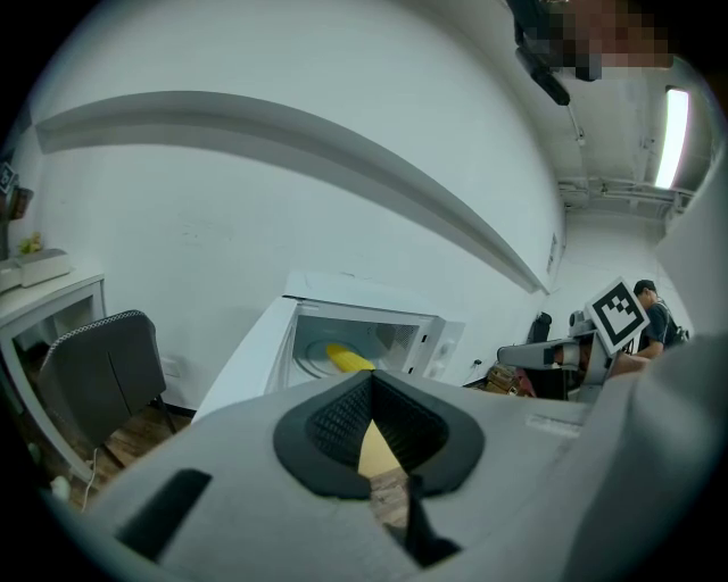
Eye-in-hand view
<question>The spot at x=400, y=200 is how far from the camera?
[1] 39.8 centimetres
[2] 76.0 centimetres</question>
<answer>[2] 76.0 centimetres</answer>
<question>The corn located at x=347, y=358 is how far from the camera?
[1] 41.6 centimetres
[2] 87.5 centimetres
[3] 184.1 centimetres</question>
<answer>[1] 41.6 centimetres</answer>
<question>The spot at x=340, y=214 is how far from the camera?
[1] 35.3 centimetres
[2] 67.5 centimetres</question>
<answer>[2] 67.5 centimetres</answer>
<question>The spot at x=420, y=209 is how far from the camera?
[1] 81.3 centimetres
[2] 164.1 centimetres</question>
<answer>[1] 81.3 centimetres</answer>
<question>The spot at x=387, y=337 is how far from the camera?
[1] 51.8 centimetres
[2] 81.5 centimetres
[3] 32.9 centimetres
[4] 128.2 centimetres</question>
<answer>[1] 51.8 centimetres</answer>
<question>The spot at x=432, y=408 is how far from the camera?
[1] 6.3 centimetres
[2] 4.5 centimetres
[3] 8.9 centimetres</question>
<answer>[1] 6.3 centimetres</answer>
